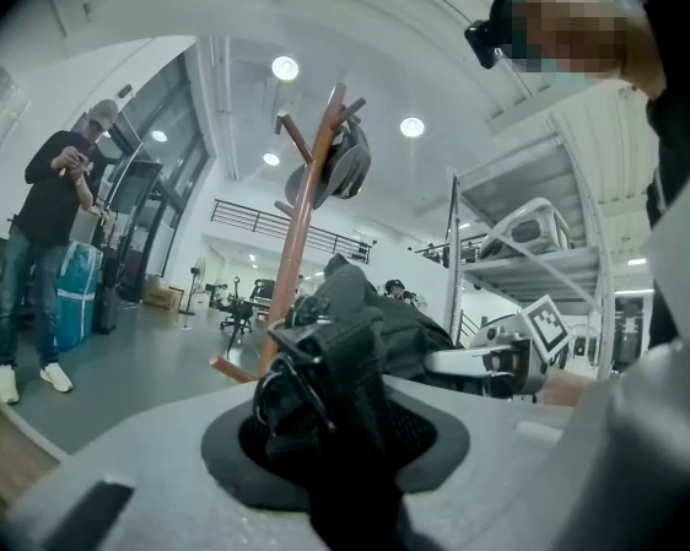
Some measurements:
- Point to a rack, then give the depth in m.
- (303, 233), 0.3 metres
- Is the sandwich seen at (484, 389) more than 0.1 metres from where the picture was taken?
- I don't see the sandwich anywhere in the frame.
